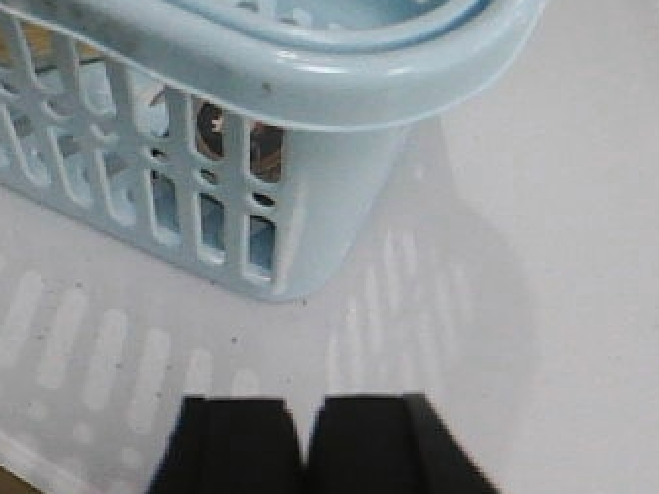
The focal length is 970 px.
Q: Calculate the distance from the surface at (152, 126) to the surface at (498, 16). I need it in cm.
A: 12.3 centimeters.
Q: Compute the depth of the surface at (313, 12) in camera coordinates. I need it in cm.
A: 47.0 centimeters.
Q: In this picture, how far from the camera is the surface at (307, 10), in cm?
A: 47.1 centimeters.
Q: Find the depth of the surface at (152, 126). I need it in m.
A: 0.308 meters.
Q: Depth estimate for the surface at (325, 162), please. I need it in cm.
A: 27.8 centimeters.
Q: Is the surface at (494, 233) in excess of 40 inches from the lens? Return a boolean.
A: False
